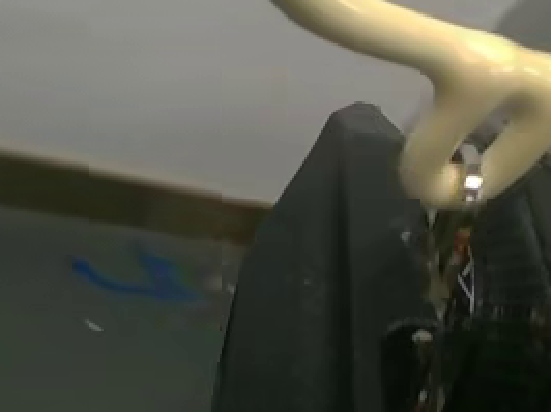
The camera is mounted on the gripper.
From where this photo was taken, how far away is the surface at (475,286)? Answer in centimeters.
The camera is 7.5 cm from the surface at (475,286).
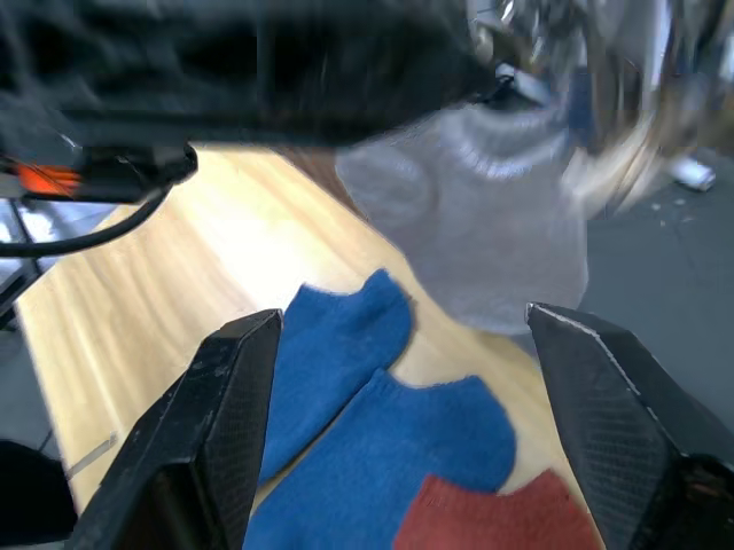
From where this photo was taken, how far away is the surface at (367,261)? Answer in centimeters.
The camera is 33.3 cm from the surface at (367,261).
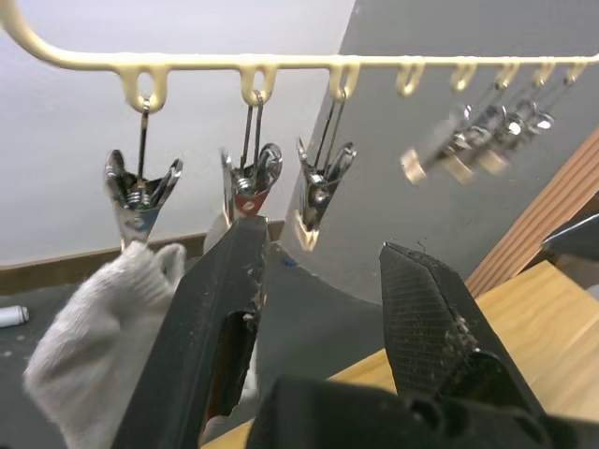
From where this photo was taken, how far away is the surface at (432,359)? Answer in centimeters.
The camera is 6.9 cm from the surface at (432,359).
